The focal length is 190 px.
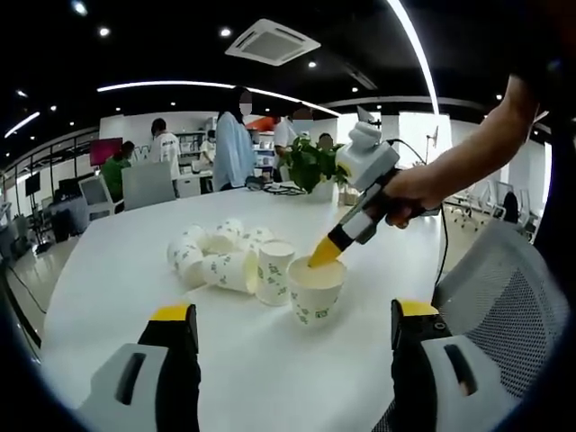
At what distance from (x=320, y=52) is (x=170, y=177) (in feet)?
10.646

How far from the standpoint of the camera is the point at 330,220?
2.118ft

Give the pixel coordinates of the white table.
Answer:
(117, 270)

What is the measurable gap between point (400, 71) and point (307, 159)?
13.089ft

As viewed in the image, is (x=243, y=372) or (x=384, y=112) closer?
(x=243, y=372)

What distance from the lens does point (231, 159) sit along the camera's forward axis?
1320 mm

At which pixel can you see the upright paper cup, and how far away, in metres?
(315,290), 0.194 metres

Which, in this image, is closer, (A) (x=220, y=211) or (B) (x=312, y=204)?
(A) (x=220, y=211)

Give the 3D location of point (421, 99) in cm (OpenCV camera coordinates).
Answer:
(338.3, -304.2, 342.3)

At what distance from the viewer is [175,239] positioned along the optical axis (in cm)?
32.9

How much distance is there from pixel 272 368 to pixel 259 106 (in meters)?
6.597

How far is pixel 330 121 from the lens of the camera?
5.850 meters

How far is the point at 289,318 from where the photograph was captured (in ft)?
0.796

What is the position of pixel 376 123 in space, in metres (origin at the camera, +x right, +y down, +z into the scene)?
(1.046, -1.142, 2.007)

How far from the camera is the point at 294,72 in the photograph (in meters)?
3.347

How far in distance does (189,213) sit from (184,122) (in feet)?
16.916

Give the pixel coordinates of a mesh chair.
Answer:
(505, 306)

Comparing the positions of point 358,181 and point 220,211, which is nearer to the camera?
point 358,181

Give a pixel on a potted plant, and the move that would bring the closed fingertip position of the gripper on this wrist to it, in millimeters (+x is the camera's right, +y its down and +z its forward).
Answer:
[310,162], offset (79, -273, 650)

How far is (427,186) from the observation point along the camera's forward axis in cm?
19.5

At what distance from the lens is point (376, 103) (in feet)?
15.355
